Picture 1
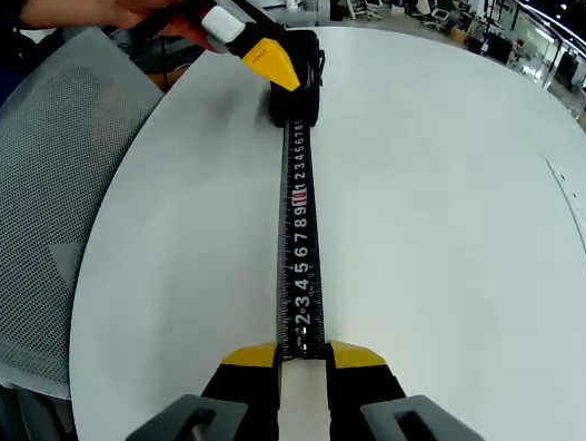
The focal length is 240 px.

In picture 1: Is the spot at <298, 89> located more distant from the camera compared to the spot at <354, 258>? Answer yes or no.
Yes.
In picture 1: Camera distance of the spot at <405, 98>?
Around 9.1 inches.
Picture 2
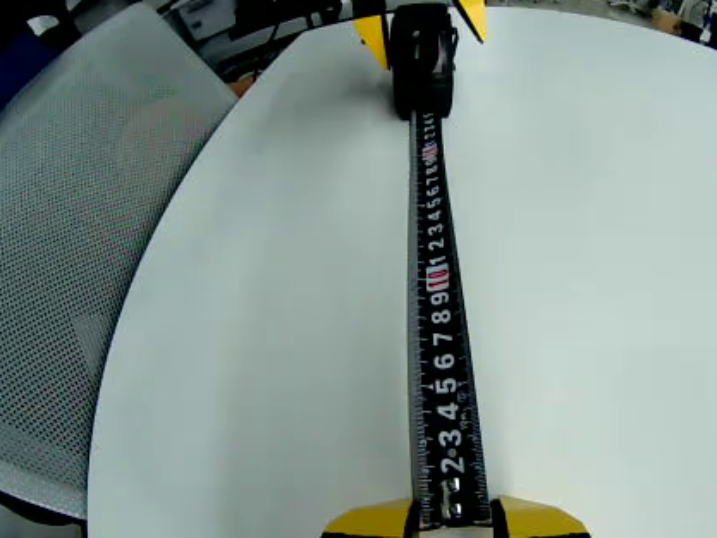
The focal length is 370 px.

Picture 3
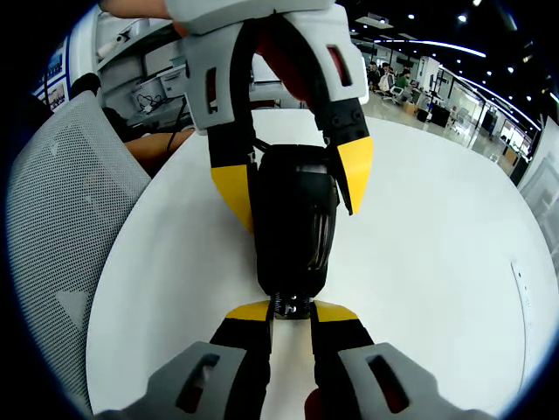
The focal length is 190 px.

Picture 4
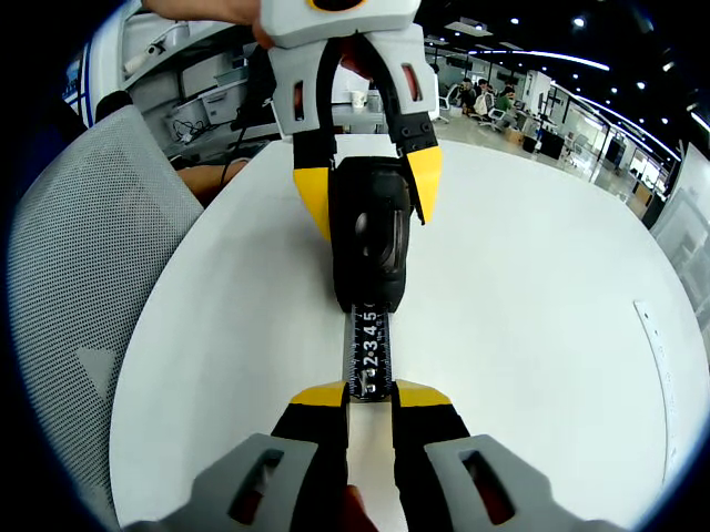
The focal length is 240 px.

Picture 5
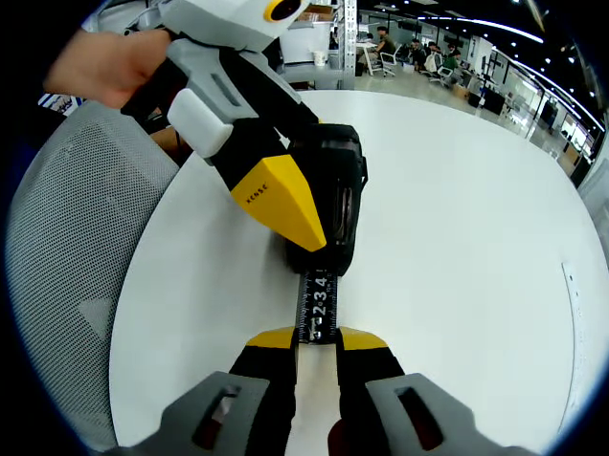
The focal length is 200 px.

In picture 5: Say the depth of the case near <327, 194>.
Around 4.2 inches.
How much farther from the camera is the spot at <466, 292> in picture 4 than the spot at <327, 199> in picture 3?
3.0 inches.
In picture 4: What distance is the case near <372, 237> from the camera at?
Around 4.9 inches.
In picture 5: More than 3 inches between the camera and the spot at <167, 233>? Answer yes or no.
Yes.
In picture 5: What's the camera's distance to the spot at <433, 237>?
Around 6.0 inches.
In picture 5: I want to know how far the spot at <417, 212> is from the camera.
Around 6.7 inches.
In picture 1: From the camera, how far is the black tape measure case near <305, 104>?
Around 7.4 inches.
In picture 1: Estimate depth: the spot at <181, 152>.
Around 8.5 inches.
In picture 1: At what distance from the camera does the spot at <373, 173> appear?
Around 6.9 inches.
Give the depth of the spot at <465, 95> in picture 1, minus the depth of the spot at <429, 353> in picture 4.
4.1 inches.
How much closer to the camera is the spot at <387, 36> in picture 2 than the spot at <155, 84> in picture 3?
24.7 inches.
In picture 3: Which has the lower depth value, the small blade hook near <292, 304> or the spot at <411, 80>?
The small blade hook near <292, 304>.
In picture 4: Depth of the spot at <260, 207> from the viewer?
Around 9.8 inches.
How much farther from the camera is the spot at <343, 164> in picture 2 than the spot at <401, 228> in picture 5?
3.3 inches.
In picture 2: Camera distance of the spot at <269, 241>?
Around 8.5 inches.
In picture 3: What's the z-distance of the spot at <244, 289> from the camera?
Around 5.1 inches.
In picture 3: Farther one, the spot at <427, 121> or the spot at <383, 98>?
The spot at <383, 98>.
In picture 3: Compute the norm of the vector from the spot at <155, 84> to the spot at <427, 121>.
Around 194.0 inches.
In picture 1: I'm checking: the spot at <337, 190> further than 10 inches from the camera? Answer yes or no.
No.
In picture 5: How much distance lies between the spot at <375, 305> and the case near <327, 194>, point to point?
Around 3.3 inches.
